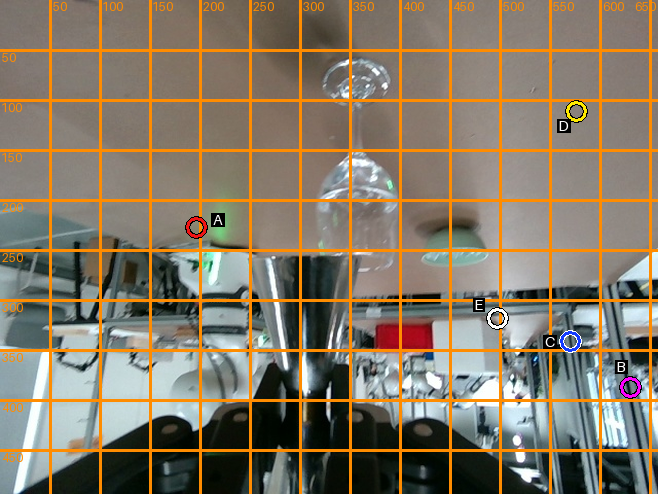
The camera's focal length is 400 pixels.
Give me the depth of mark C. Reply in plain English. Depth: 192 centimetres.
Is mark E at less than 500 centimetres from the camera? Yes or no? yes
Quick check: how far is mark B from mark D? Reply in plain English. My estimate is 110 centimetres.
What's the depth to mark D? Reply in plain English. It's about 45 centimetres away.
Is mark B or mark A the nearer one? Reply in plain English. mark A
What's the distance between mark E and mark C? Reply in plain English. Estimated: 36 centimetres.
